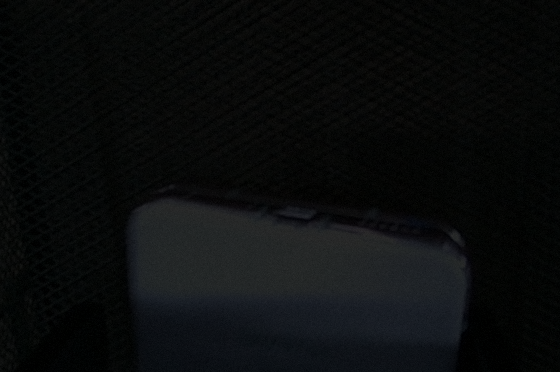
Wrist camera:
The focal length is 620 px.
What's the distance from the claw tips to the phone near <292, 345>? ~3 centimetres.
